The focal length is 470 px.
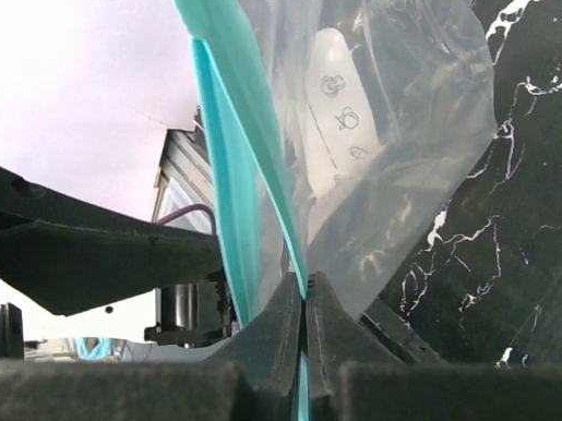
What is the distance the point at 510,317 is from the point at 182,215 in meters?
0.474

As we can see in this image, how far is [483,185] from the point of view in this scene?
1.093 ft

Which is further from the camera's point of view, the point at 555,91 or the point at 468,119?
the point at 468,119

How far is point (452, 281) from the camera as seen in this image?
1.154 ft

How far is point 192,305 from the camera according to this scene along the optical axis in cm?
40.7

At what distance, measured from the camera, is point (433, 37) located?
377 mm

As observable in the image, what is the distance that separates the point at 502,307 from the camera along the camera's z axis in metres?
0.319

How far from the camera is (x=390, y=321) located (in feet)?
1.313

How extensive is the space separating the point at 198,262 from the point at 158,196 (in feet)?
1.948

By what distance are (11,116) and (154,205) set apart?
24.3 centimetres

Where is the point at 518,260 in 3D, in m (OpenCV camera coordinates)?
(0.162, 0.034, 0.311)

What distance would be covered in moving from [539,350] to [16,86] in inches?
23.66

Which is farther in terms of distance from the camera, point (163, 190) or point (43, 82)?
point (163, 190)

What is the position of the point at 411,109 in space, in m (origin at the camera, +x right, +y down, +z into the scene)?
(0.111, -0.085, 0.394)

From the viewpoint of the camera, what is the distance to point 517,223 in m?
0.313

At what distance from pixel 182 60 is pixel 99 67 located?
4.22 inches

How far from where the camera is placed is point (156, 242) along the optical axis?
17.4 cm

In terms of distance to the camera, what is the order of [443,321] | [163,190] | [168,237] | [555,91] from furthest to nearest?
[163,190], [443,321], [555,91], [168,237]

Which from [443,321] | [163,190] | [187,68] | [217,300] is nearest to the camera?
[443,321]

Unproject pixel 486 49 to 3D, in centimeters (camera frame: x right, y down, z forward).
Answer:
(15.2, -11.9, 34.2)

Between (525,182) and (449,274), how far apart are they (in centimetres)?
8.9

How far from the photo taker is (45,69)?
57.8 centimetres

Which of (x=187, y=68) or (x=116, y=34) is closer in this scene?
(x=116, y=34)
